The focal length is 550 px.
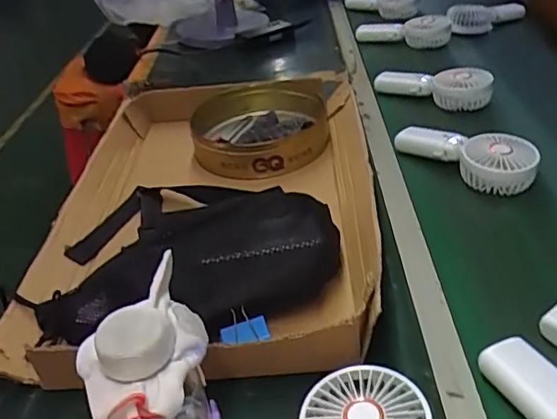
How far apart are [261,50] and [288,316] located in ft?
2.246

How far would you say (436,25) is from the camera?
1.070 meters

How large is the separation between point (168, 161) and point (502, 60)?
73.7 centimetres

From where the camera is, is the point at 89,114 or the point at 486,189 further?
the point at 89,114

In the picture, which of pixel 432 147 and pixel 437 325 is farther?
pixel 437 325

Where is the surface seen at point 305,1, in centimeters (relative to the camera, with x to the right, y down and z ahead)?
(6.3, -49.3, 131.7)

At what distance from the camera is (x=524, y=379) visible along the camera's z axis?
0.419m

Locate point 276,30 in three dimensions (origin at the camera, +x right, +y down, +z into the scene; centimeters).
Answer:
(-0.5, -34.1, 105.5)

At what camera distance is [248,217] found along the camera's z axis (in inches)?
21.49

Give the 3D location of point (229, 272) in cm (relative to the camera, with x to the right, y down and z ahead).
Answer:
(-4.4, 5.7, 50.0)

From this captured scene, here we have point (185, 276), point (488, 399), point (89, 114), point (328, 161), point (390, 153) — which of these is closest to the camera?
point (488, 399)

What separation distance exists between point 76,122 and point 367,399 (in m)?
1.202

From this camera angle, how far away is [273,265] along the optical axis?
0.512 m

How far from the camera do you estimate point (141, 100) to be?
796mm

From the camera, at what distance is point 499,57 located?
1.157 meters

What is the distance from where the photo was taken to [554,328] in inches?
18.73

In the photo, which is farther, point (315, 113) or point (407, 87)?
point (407, 87)

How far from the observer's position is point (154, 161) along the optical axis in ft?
2.939

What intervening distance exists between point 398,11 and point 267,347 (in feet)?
3.193

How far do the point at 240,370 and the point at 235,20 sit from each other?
2.990 ft

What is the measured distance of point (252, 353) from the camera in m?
0.427

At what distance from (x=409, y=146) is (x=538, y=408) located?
0.400 metres

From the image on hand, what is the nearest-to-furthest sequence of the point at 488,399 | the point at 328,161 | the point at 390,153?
the point at 488,399
the point at 328,161
the point at 390,153
